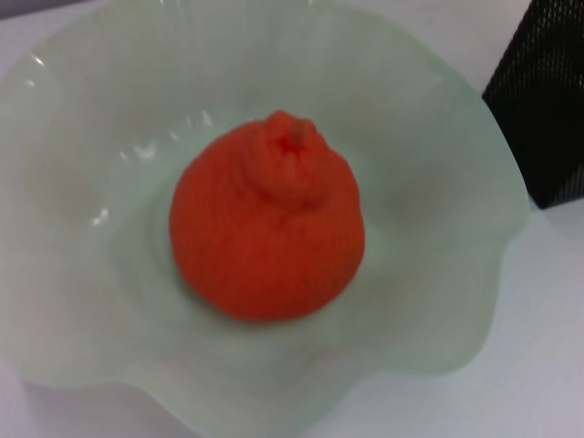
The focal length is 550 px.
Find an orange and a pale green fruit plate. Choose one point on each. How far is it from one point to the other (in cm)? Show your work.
Orange: pixel (268, 228), depth ≈ 21.4 cm
Pale green fruit plate: pixel (437, 301), depth ≈ 23.0 cm
Difference in the image plane ≈ 7.6 cm
Depth difference = 23.0 - 21.4 = 1.6 cm
Total distance = √(difference in the image plane² + depth difference²) = √(7.6² + 1.6²) = 7.8 cm
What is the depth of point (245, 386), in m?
0.23
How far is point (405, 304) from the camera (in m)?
0.24
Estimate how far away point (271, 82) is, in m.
0.30
